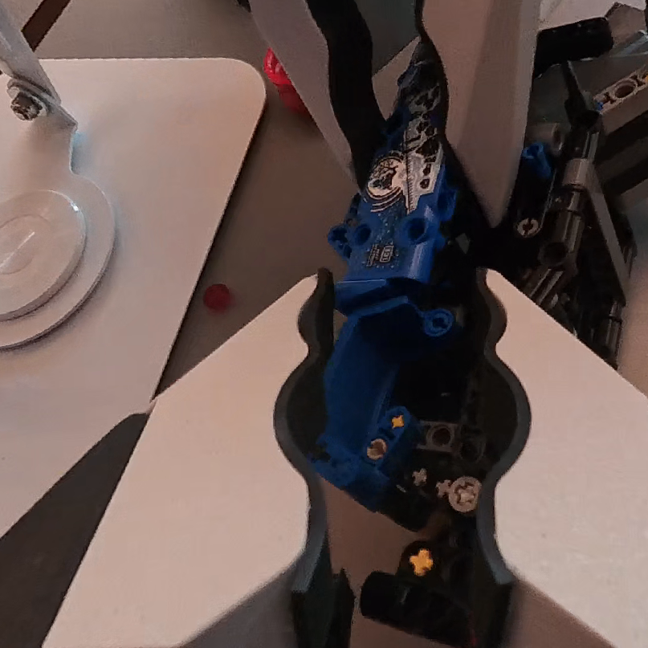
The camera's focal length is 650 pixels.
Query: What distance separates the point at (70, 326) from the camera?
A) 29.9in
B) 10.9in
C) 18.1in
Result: B
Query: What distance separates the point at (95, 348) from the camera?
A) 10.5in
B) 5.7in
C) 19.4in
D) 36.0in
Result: A
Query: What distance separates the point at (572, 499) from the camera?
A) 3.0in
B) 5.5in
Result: A
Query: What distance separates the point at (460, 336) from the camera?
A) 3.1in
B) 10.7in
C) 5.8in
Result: C
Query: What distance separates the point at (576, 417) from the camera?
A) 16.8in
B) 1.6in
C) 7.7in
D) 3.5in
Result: D
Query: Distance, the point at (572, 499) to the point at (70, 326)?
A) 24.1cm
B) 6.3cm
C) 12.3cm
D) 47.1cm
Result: A
